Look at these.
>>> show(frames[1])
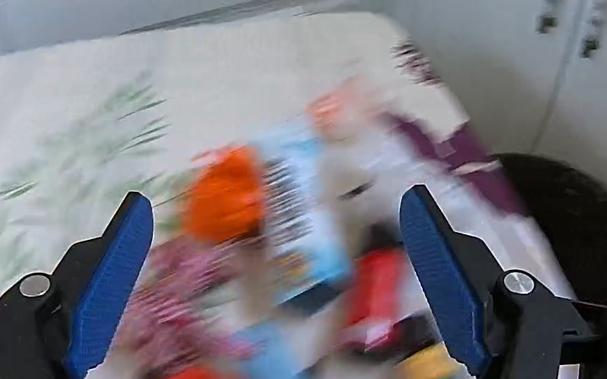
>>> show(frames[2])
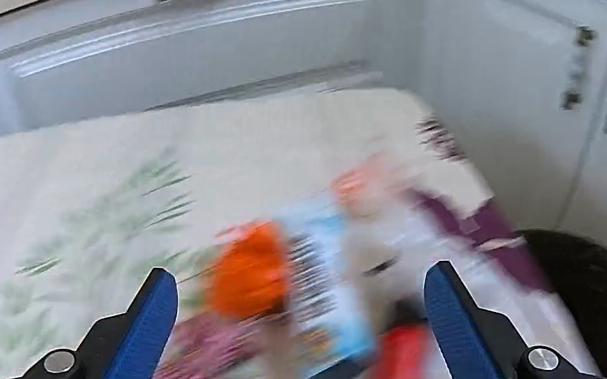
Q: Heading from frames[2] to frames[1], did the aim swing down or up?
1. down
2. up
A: 1
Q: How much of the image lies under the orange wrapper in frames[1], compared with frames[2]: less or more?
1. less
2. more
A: 2
